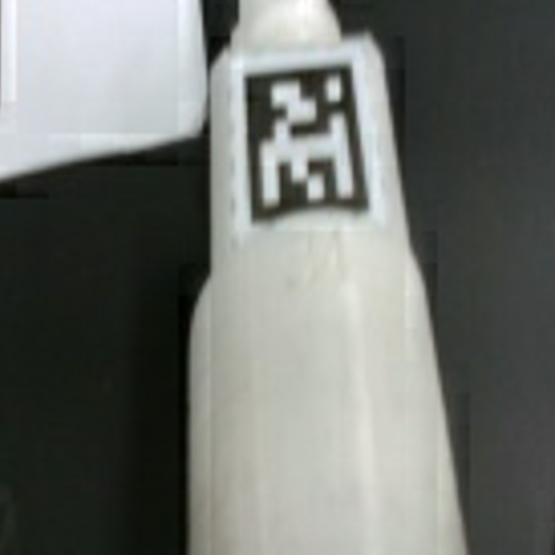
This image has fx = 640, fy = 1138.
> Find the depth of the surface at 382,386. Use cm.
8.7 cm
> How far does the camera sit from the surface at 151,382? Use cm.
13.2 cm
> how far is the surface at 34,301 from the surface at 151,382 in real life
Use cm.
2.8 cm
